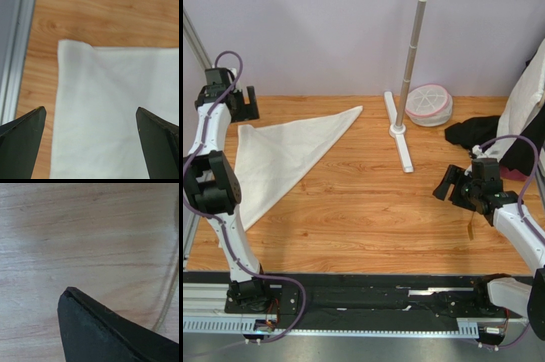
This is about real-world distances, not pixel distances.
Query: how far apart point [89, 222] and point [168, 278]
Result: 1.9 in
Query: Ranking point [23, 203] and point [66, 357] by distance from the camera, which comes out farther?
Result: point [23, 203]
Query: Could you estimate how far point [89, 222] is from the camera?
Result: 8.1 in
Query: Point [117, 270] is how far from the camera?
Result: 8.4 in
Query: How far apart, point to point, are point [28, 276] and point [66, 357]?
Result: 3.4 in
